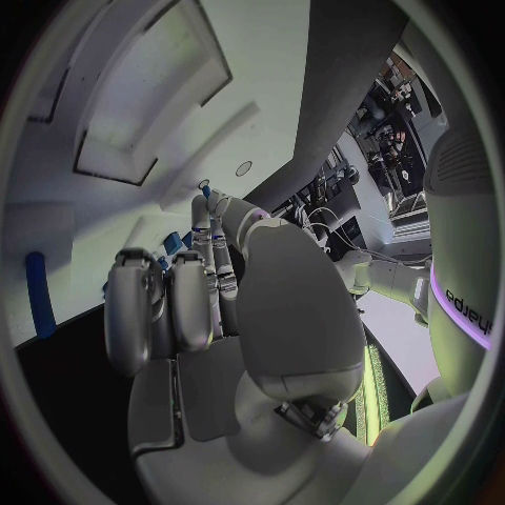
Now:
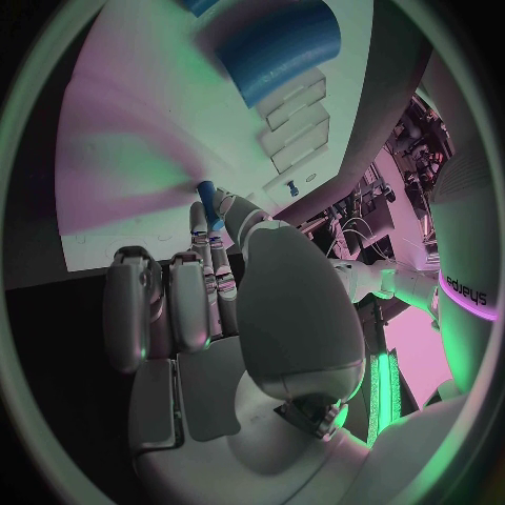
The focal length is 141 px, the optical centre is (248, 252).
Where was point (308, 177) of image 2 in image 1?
[240, 167]
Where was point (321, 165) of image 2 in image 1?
[259, 144]
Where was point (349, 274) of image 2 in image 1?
hidden
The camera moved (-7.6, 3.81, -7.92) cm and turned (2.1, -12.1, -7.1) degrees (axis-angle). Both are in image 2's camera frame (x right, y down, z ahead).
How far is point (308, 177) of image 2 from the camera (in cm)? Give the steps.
Match in image 1: (240, 167)
Lens distortion: too large to triangulate
Depth ~ 22.3 cm
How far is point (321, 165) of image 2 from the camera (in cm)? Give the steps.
Match in image 1: (259, 144)
Lens distortion: too large to triangulate
Depth ~ 20.7 cm
